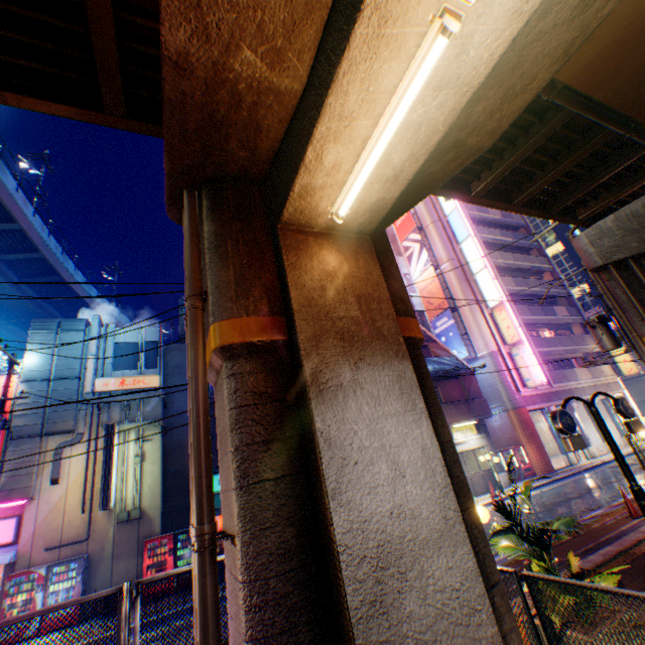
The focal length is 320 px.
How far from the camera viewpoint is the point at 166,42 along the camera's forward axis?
2975 mm

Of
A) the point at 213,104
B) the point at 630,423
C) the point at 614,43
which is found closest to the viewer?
the point at 213,104

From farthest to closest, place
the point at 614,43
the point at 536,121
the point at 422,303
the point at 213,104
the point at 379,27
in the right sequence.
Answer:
the point at 422,303, the point at 536,121, the point at 614,43, the point at 213,104, the point at 379,27

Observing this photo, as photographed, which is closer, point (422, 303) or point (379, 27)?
point (379, 27)

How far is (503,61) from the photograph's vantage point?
373 centimetres

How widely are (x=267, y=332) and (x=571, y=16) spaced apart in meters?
4.80

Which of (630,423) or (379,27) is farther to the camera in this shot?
(630,423)

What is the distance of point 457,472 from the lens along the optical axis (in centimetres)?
424

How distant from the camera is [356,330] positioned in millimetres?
4168

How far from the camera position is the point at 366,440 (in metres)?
3.52

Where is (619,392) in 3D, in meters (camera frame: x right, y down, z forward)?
(27.72, 6.54, 30.12)

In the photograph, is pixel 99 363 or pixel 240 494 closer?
pixel 240 494

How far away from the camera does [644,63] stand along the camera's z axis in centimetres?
500

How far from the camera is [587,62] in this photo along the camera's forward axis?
15.8 ft

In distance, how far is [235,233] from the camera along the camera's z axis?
4.58m

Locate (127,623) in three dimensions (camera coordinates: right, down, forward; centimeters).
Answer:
(-273, 421, 451)

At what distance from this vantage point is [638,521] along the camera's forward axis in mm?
9305

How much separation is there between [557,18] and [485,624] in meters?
6.23

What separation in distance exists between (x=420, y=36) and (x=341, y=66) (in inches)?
28.1

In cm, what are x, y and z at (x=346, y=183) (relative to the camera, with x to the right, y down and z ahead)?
(30, -174, 405)

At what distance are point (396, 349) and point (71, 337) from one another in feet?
59.5

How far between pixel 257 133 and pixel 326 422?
366 centimetres

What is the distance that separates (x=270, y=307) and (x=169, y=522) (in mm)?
17938
